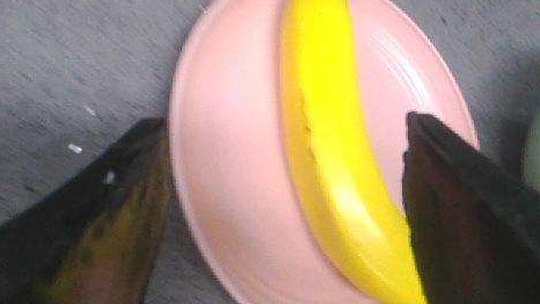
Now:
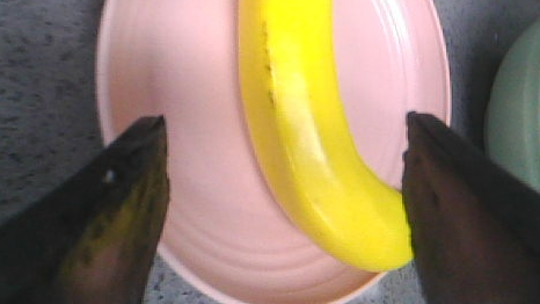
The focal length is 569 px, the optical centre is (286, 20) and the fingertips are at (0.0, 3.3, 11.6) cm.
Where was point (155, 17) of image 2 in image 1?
[214, 97]
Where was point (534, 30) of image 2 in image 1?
out of view
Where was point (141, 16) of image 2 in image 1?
[203, 96]
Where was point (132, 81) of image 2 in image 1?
[199, 149]
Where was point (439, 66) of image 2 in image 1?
[467, 134]
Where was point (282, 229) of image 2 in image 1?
[334, 284]
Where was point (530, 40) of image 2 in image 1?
out of view
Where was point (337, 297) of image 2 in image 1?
out of view
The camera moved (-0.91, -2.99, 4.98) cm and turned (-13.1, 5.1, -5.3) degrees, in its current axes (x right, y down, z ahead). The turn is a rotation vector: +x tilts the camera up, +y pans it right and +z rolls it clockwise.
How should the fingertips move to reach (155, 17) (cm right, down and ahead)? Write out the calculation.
In image 1: (214, 97)
Lens distortion: small
Without the rotation = (214, 97) rotated by (13.1, -5.1, 5.3) degrees = (161, -43)
Parallax in y = -43 - 17 = -60 px
Pixels from centre = -43 - 20 = -63 px
Depth = (focal length × move down - pixels from centre × move ahead) / parallax = (569 × (-2.99) - (-63) × 4.98) / (-60) = (-1701.31 - (-313.74)) / (-60) = -1387.57 / (-60) = 23.1 cm
Right of the camera = (x - centre x) × depth / focal length = (155 - 286) × 23.1 / 569 = -5.3 cm
Down from the camera = (y - centre y) × depth / focal length = (17 - 20) × 23.1 / 569 = -0.1 cm
From the fingertips = (right, down, depth) - fingertips = (-5.3, -0.1, 23.1) - (0.0, 3.3, 11.6) = (-5.3, -3.4, 11.5) cm
Is that point where the fingertips would close? no
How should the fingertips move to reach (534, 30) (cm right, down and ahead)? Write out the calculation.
In image 1: out of view, so can't triangulate
Depth by eye ≈ 33.5 cm
Right of the camera ≈ 14.4 cm
Down from the camera ≈ 0.6 cm
From the fingertips = (right, down, depth) - fingertips = (14.4, 0.6, 33.5) - (0.0, 3.3, 11.6) = (14.4, -2.7, 21.9) cm
Is that point where the fingertips would close? no
